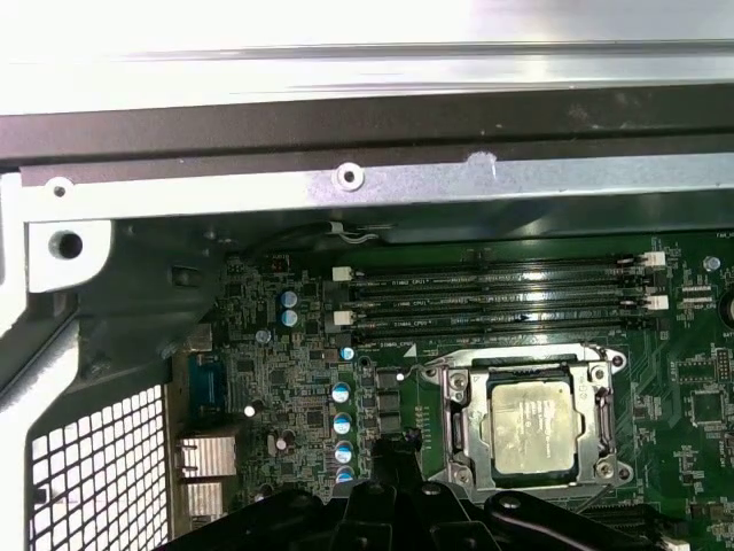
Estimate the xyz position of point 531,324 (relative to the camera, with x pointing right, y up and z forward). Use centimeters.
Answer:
(8.4, -2.1, 22.8)

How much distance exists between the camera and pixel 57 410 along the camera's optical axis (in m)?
0.122

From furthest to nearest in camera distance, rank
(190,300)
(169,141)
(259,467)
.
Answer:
(259,467) > (190,300) > (169,141)

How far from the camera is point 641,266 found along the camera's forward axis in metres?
0.219

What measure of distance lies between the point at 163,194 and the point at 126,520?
0.441ft

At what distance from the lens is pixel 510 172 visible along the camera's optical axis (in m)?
0.080

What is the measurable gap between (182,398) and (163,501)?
0.140 feet

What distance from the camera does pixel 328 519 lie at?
0.347 feet

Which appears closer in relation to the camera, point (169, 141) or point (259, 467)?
point (169, 141)

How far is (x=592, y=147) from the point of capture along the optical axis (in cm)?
8.0

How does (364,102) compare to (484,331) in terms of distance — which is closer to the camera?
(364,102)

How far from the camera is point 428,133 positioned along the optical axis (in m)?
0.078

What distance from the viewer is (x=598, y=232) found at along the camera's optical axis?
226 millimetres

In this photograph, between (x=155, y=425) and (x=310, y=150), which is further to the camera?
(x=155, y=425)

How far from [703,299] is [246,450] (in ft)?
0.800

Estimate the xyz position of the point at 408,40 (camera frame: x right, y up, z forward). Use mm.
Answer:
(23, 129, 242)

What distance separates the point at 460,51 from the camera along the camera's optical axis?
0.241m

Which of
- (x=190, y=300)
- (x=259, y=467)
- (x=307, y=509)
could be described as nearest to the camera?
(x=307, y=509)

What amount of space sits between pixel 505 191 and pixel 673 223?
0.591 feet

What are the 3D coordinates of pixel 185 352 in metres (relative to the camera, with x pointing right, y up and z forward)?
(-0.084, -0.033, 0.211)

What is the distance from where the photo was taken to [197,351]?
0.223 m

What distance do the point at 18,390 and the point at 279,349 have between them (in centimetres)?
14.2

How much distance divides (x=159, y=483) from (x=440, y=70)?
238mm
